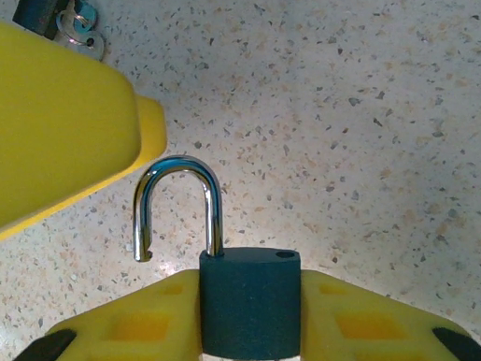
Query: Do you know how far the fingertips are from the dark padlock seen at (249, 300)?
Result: 11 mm
